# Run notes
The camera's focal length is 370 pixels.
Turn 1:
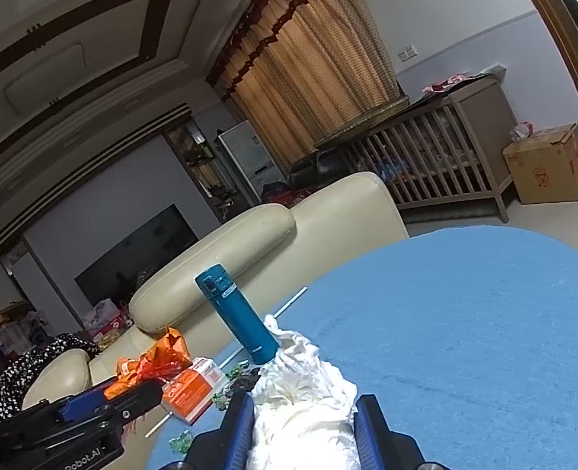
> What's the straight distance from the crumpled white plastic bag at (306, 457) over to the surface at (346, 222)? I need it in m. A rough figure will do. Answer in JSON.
{"estimate_m": 1.0}
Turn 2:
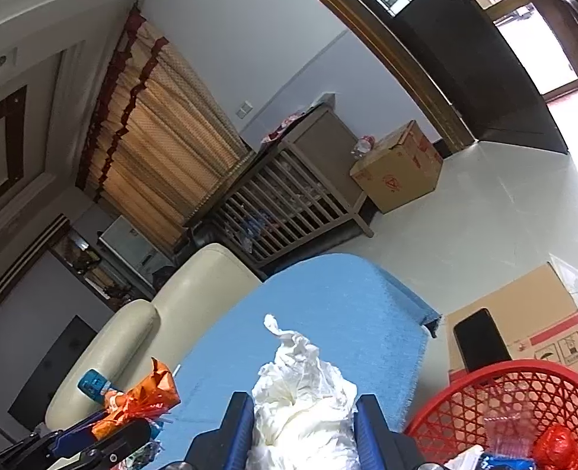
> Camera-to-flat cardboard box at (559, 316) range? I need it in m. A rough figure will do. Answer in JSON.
{"estimate_m": 0.4}
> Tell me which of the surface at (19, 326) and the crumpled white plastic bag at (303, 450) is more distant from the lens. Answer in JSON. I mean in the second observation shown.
{"estimate": "surface at (19, 326)"}
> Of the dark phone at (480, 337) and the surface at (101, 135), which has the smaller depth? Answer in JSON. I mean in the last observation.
{"estimate": "dark phone at (480, 337)"}
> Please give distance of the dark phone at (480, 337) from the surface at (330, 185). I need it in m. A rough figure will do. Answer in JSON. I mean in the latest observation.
{"estimate_m": 1.8}
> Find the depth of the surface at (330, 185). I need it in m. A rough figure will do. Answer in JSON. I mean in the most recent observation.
{"estimate_m": 2.3}
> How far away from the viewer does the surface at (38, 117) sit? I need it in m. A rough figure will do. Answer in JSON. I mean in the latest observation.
{"estimate_m": 3.0}
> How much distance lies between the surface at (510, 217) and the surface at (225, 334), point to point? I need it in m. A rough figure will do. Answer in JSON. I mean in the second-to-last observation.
{"estimate_m": 1.8}
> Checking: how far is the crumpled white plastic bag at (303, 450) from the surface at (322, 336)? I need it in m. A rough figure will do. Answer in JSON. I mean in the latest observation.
{"estimate_m": 0.5}
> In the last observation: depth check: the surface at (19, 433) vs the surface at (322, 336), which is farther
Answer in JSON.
{"estimate": "surface at (19, 433)"}
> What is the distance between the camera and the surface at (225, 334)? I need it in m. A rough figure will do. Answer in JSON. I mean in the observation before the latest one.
{"estimate_m": 0.9}
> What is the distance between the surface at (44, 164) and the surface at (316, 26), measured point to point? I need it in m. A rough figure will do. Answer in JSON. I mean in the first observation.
{"estimate_m": 3.4}
